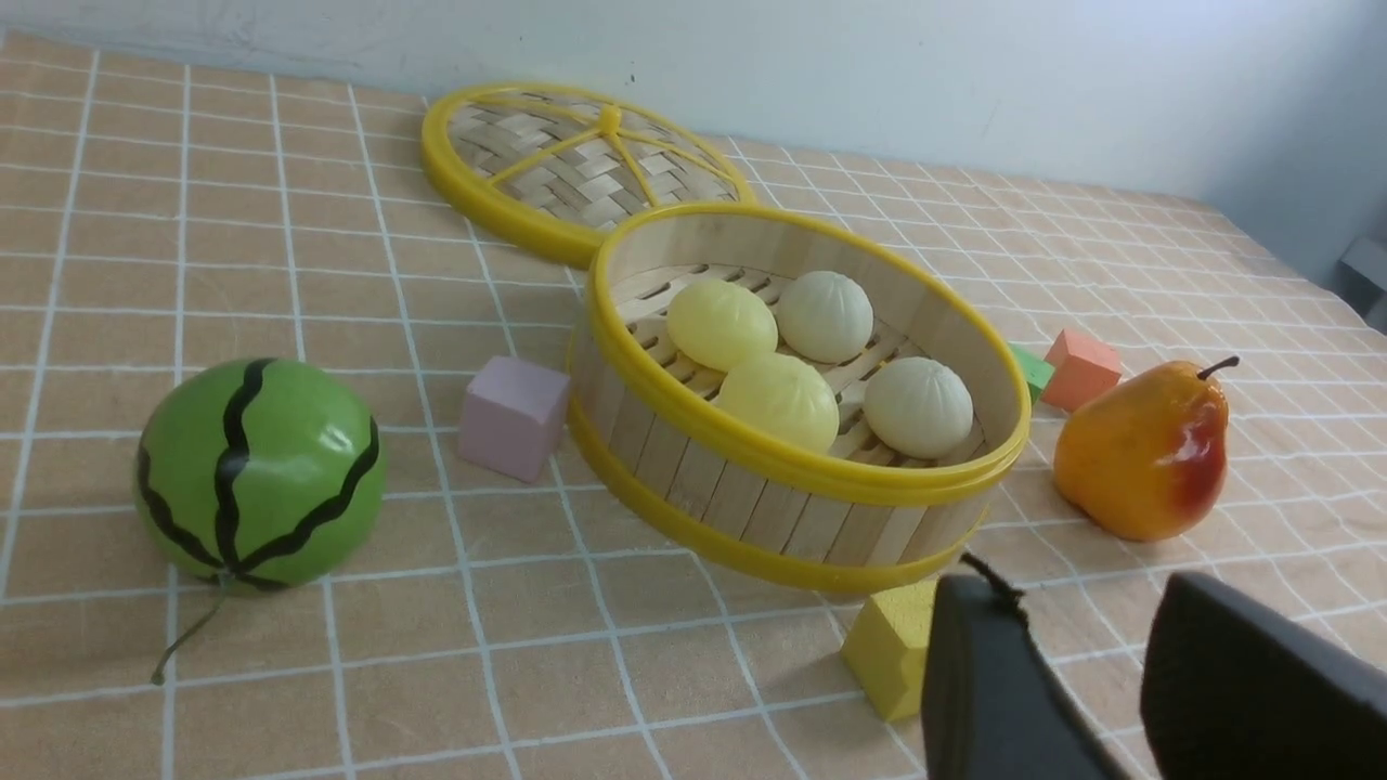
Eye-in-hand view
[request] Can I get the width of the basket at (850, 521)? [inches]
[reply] about 7.6 in
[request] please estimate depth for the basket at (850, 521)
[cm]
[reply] about 39.4 cm
